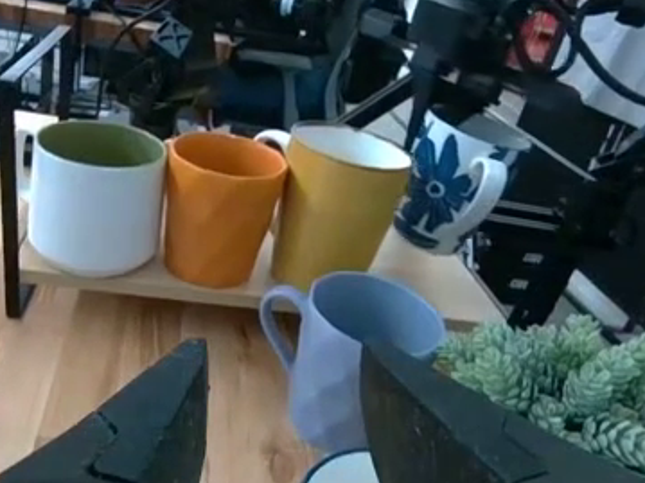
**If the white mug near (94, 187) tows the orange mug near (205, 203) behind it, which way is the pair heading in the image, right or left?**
left

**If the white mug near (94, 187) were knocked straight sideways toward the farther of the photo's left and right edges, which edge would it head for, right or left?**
right

